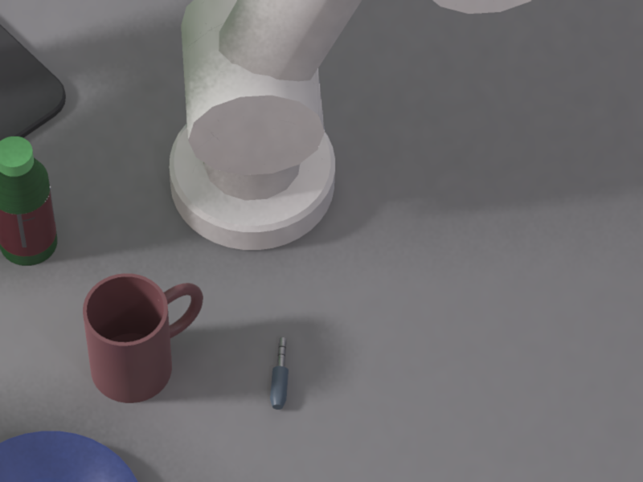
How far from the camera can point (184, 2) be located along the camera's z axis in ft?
6.435

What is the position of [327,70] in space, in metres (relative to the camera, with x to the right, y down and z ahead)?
(0.005, -0.153, 1.922)

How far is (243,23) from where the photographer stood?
1646 mm

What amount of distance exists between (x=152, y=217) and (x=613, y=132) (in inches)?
16.24

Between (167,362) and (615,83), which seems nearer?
(167,362)

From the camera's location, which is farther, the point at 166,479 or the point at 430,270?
the point at 430,270

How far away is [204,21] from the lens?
170.7cm

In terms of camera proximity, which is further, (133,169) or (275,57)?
(133,169)

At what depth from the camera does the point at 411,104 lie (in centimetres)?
190.3

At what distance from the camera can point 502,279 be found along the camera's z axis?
5.920ft

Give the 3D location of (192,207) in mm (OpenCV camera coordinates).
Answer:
(-108, -28, 1798)

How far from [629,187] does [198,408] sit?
1.401 feet

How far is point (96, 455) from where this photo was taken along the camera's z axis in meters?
1.688

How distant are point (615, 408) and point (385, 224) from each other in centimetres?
25.4

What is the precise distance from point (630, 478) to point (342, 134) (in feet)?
1.322

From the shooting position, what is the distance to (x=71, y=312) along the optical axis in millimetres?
1777

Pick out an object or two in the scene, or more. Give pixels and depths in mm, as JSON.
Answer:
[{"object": "plug", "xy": [280, 377], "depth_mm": 1733}]

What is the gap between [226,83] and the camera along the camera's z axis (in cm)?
166.3
